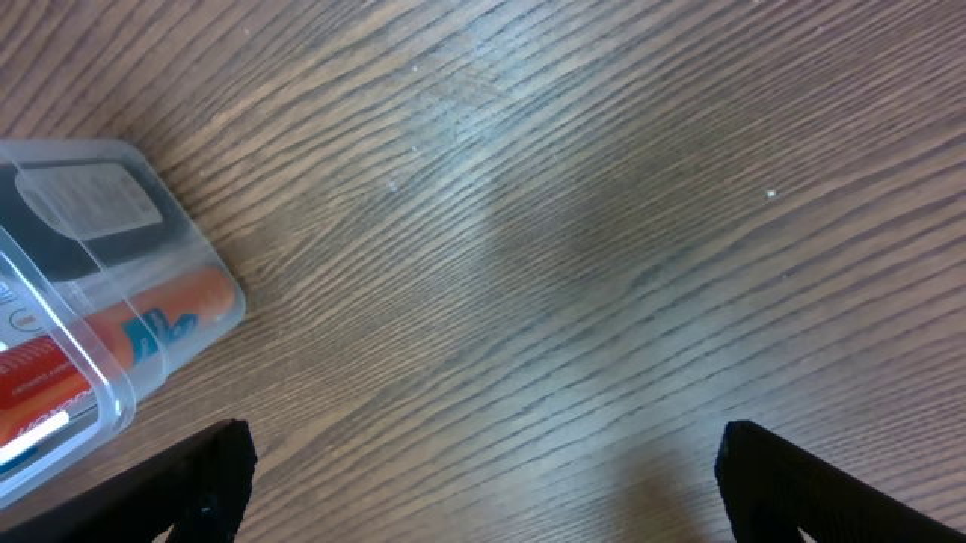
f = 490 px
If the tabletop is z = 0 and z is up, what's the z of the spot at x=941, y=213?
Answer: 0.0 cm
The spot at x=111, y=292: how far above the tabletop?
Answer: 7.5 cm
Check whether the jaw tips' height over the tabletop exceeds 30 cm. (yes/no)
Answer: No
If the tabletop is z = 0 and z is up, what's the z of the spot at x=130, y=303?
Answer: 7.0 cm
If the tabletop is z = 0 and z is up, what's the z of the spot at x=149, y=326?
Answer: 6.8 cm
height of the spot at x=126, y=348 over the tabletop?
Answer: 8.4 cm
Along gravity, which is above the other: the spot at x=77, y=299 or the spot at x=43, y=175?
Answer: The spot at x=77, y=299
